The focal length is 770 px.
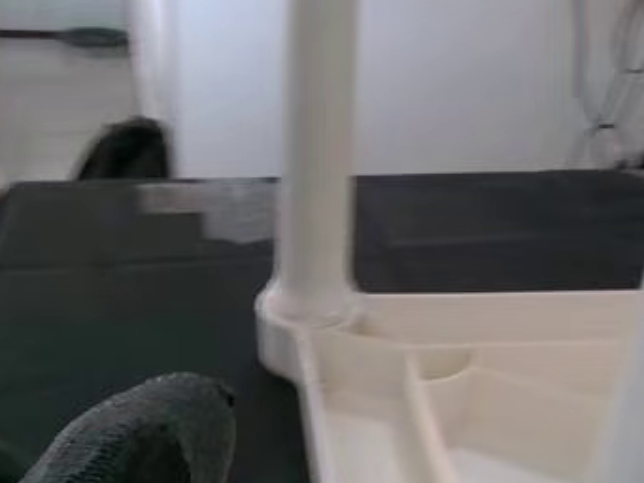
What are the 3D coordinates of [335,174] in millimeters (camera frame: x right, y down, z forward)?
(7, -32, 381)

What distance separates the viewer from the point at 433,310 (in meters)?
0.433

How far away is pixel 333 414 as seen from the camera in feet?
1.211

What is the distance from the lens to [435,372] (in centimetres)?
39.8

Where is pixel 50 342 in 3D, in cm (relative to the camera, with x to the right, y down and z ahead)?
(-15.5, 5.9, 45.3)

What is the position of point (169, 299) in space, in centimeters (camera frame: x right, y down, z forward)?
(-9.6, 3.8, 49.9)

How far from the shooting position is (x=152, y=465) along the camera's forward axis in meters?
0.077

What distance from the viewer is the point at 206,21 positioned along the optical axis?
1011 millimetres

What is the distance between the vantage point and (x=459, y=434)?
36.4 cm

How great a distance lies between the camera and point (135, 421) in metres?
0.082

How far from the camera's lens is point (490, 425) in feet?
1.231

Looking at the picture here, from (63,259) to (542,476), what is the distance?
35.6cm

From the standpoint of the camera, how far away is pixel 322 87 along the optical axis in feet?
1.200
